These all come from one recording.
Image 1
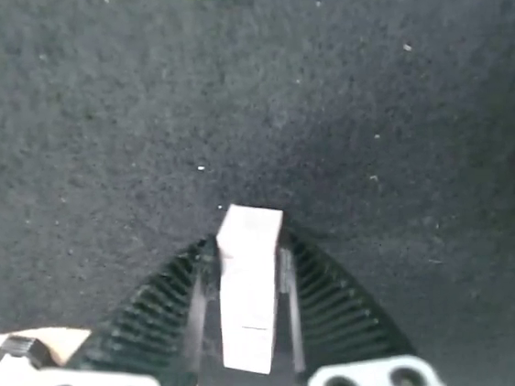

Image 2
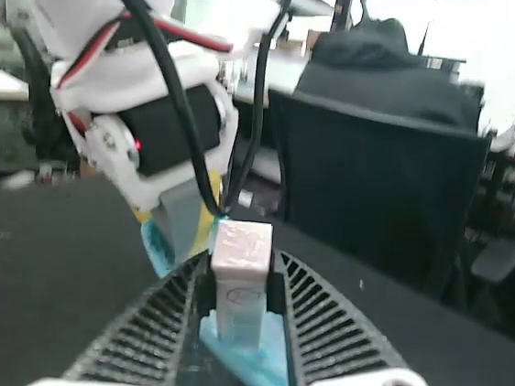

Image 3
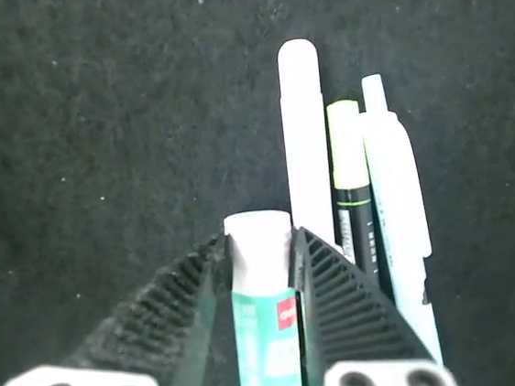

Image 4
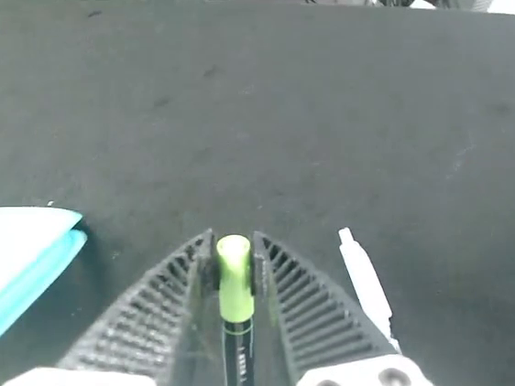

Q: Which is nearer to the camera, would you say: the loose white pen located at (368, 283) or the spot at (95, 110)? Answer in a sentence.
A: Of the loose white pen located at (368, 283) and the spot at (95, 110), the shallower in depth is the loose white pen located at (368, 283).
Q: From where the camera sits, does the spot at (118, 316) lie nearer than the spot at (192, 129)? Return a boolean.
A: True
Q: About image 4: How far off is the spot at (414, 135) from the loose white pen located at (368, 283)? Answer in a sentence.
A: Taking depth into account, the loose white pen located at (368, 283) and the spot at (414, 135) are 12.4 cm apart.
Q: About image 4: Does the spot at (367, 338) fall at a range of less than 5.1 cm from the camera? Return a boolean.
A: False
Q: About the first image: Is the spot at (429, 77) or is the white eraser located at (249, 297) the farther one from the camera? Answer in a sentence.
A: Comparing the white eraser located at (249, 297) and the spot at (429, 77), the more distant object is the white eraser located at (249, 297).
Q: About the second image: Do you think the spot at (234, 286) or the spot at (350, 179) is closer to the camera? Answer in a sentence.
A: Between the spot at (234, 286) and the spot at (350, 179), the lens is nearest to the spot at (234, 286).
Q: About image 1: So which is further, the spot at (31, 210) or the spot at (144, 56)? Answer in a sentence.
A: For the spot at (31, 210) versus the spot at (144, 56), the deeper object is the spot at (31, 210).
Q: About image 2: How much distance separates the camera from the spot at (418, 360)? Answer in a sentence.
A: The camera is separated from the spot at (418, 360) by 35.6 cm.
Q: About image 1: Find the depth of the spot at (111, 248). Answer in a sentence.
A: The spot at (111, 248) is at a depth of 14.3 cm.
